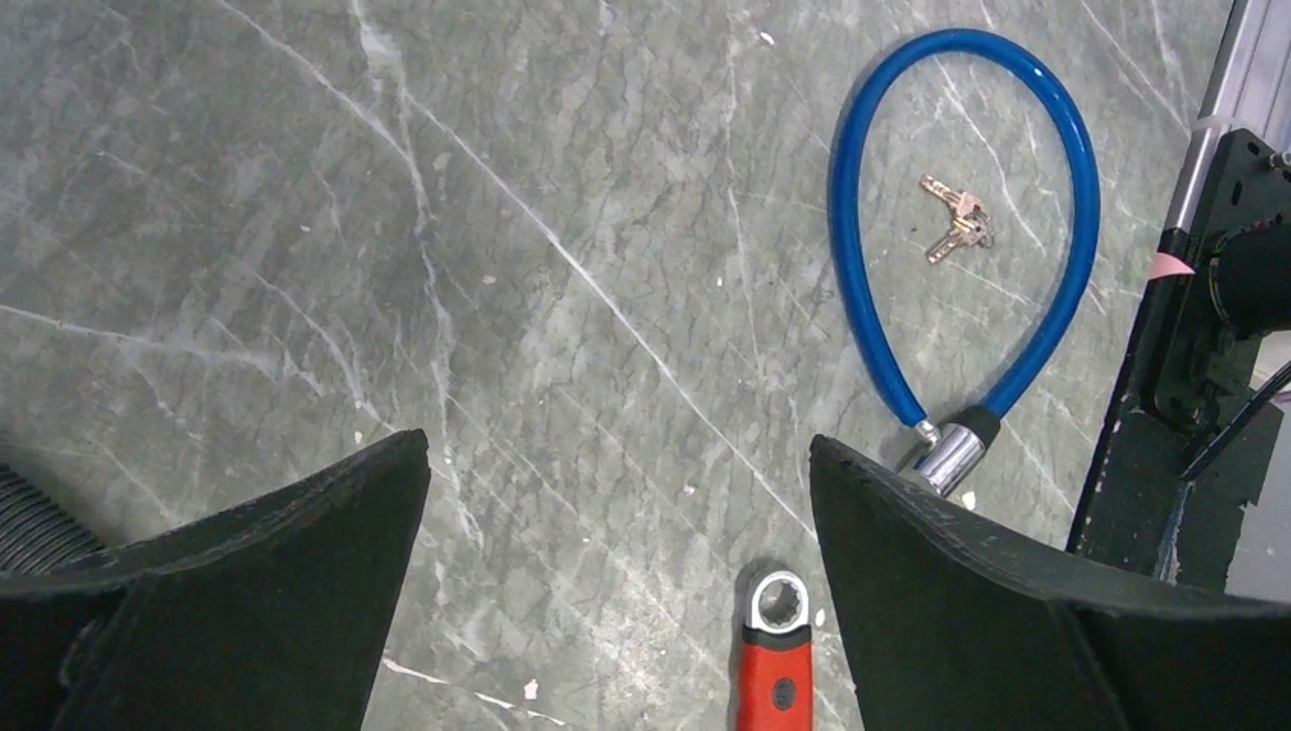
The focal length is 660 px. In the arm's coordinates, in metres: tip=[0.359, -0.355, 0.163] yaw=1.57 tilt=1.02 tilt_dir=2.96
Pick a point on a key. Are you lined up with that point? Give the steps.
Key: at (961, 201)
Going straight down, the gripper lands at: (540, 443)
Gap right in the picture ≈ 0.224 m
Gap up in the picture ≈ 0.132 m
Picture right, in the arm's axes = (cos(yaw), sin(yaw)) = (cos(1.57), sin(1.57)) = (0.001, 1.000)
Picture up, in the arm's axes = (-sin(yaw), cos(yaw)) = (-1.000, 0.001)
Move = gap right × picture right + gap up × picture up = 0.224 × (0.001, 1.000) + 0.132 × (-1.000, 0.001) = (-0.132, 0.224) m
Goal = tip + move = (0.359, -0.355) + (-0.132, 0.224) = (0.227, -0.131) m
Length of the move = √((-0.132)² + 0.224²) = 0.260 m
Lined up (within 0.02 m)? 0.260 ≥ 0.02, so no
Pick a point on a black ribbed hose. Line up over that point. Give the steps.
Black ribbed hose: at (46, 539)
Going straight down, the gripper lands at: (540, 443)
Gap right in the picture ≈ -0.171 m
Gap up in the picture ≈ -0.034 m
Picture right, in the arm's axes = (cos(yaw), sin(yaw)) = (cos(1.57), sin(1.57)) = (0.001, 1.000)
Picture up, in the arm's axes = (-sin(yaw), cos(yaw)) = (-1.000, 0.001)
Move = gap right × picture right + gap up × picture up = -0.171 × (0.001, 1.000) + (-0.034) × (-1.000, 0.001) = (0.034, -0.171) m
Goal = tip + move = (0.359, -0.355) + (0.034, -0.171) = (0.393, -0.526) m
Length of the move = √(0.034² + (-0.171)²) = 0.174 m
Lined up to begin with (within 0.02 m)? 0.174 ≥ 0.02, so no
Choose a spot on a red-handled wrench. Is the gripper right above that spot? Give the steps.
Red-handled wrench: at (777, 699)
Going straight down, the gripper lands at: (540, 443)
Gap right in the picture ≈ 0.110 m
Gap up in the picture ≈ -0.116 m
Picture right, in the arm's axes = (cos(yaw), sin(yaw)) = (cos(1.57), sin(1.57)) = (0.001, 1.000)
Picture up, in the arm's axes = (-sin(yaw), cos(yaw)) = (-1.000, 0.001)
Move = gap right × picture right + gap up × picture up = 0.110 × (0.001, 1.000) + (-0.116) × (-1.000, 0.001) = (0.116, 0.110) m
Goal = tip + move = (0.359, -0.355) + (0.116, 0.110) = (0.475, -0.245) m
Length of the move = √(0.116² + 0.110²) = 0.160 m
Lined up (within 0.02 m)? 0.160 ≥ 0.02, so no
